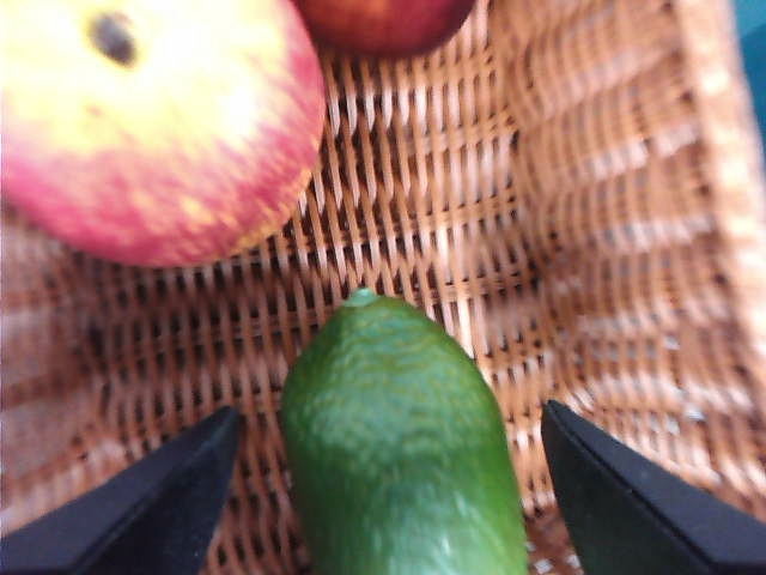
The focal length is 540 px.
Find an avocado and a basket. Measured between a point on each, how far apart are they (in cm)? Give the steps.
Avocado: at (400, 461), depth ≈ 10.8 cm
Basket: at (599, 240), depth ≈ 14.9 cm
Gap across the image ≈ 7.3 cm
Depth gap = 14.9 - 10.8 = 4.1 cm
Straight-line distance = √(gap across the image² + depth gap²) = √(7.3² + 4.1²) = 8.4 cm
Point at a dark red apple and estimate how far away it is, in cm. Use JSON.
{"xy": [383, 18], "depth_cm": 12.3}
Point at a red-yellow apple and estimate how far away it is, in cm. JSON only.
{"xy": [144, 120], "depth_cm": 9.3}
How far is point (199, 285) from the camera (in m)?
0.159
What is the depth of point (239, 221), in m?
0.110
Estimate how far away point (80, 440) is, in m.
0.144
